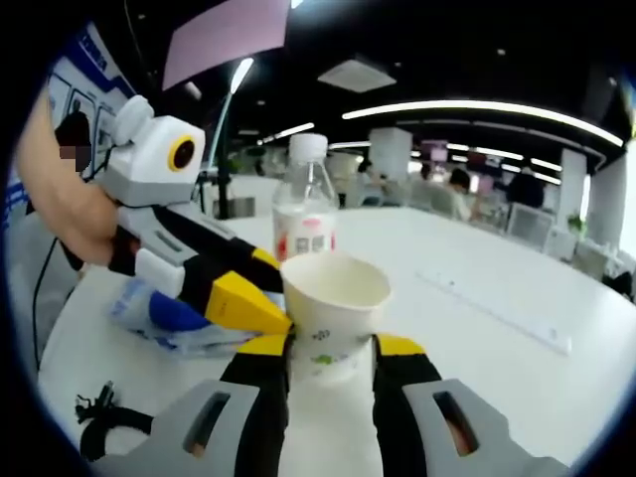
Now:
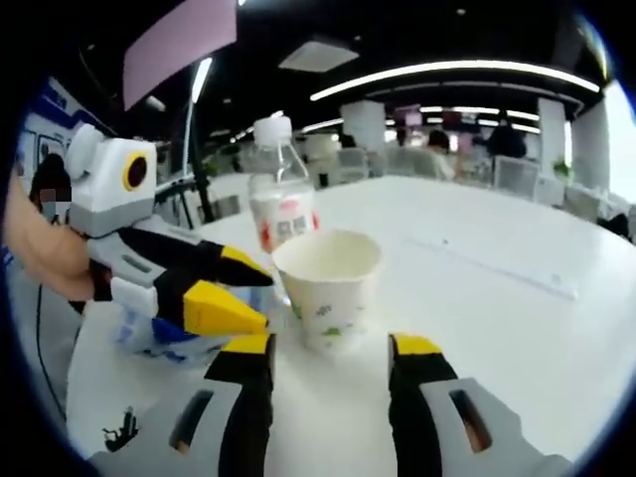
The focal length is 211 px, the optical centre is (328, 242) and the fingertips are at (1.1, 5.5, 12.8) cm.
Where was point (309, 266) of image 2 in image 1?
[317, 286]
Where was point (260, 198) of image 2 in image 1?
[285, 210]
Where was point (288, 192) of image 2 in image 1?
[313, 210]
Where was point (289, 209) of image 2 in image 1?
[311, 226]
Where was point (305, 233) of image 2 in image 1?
[320, 252]
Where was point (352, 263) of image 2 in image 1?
[360, 293]
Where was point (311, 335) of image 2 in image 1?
[301, 359]
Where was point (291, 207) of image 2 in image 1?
[313, 225]
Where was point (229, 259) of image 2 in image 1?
[259, 261]
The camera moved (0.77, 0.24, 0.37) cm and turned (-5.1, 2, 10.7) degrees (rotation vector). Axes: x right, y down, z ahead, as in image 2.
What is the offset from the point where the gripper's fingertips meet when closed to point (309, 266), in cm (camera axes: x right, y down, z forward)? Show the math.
Match in image 1: (317, 286)
Lens distortion: small
Without the rotation = (317, 286) rotated by (5.1, -2, -10.7) degrees = (316, 269)
Shift in x = 316 - 309 = 7 px, too small to triangulate
Estimated depth: about 15.3 cm
Right of the camera = (x - centre x) * depth / focal length = (309 - 328) * 15.3 / 211 = -1.4 cm
Down from the camera = (y - centre y) * depth / focal length = (266 - 242) * 15.3 / 211 = 1.7 cm
From the fingertips = (right, down, depth) - fingertips = (-1.4, 1.7, 15.3) - (1.1, 5.5, 12.8) = (-2.5, -3.8, 2.5) cm
Would the fingertips close on that exact spot? no
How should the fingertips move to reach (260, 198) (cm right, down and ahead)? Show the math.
Match in image 1: (285, 210)
Lens distortion: small
Without the rotation = (285, 210) rotated by (5.1, -2, -10.7) degrees = (269, 200)
Shift in x = 269 - 260 = 9 px, too small to triangulate
Estimated depth: about 16.2 cm
Right of the camera: about -5.5 cm
Down from the camera: about -3.6 cm
From the fingertips = (right, down, depth) - fingertips = (-5.5, -3.6, 16.2) - (1.1, 5.5, 12.8) = (-6.6, -9.1, 3.4) cm
Would the fingertips close on that exact spot? no
